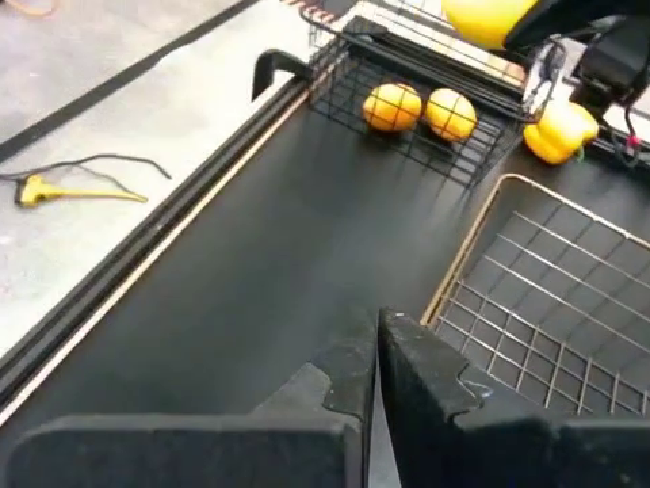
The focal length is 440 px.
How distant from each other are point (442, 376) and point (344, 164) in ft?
1.532

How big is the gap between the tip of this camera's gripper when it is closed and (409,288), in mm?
330

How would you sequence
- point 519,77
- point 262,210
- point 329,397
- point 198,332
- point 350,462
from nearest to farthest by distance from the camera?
point 350,462, point 329,397, point 198,332, point 262,210, point 519,77

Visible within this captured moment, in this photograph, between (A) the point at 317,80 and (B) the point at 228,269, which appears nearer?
(B) the point at 228,269

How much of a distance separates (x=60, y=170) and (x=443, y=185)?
4.584ft

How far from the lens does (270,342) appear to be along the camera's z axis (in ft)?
1.224

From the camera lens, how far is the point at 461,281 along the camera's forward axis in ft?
1.469

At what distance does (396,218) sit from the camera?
0.484 metres

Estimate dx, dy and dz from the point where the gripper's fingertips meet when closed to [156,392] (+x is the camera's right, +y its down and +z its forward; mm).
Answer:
(-141, 92, 225)

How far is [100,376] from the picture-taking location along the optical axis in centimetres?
33.4

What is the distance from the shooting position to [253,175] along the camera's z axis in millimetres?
487

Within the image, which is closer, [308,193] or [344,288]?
[344,288]

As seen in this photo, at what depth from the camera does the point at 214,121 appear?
1.753m

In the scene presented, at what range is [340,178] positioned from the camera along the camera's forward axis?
507 mm

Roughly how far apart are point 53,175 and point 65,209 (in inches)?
6.22

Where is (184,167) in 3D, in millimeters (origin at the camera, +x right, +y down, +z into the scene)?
(-146, -80, 463)

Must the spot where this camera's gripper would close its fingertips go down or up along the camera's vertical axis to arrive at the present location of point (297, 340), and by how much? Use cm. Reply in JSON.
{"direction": "down", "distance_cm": 6.3}

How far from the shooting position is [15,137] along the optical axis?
4.987 ft

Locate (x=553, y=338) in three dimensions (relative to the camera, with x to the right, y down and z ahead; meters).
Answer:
(0.225, 0.093, 0.423)

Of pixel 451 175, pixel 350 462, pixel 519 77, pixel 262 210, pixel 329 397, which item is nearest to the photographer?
pixel 350 462

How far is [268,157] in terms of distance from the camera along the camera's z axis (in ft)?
1.662

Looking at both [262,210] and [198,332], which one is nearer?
[198,332]

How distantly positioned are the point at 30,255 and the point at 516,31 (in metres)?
1.390

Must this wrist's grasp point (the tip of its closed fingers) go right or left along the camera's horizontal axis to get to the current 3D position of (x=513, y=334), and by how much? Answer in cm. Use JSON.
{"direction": "right", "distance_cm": 17.1}

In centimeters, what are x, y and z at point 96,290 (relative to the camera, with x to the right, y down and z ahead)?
(-18.7, 3.8, 36.4)

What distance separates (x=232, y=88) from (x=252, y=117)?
1504mm

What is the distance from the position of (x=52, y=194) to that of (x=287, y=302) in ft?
4.257
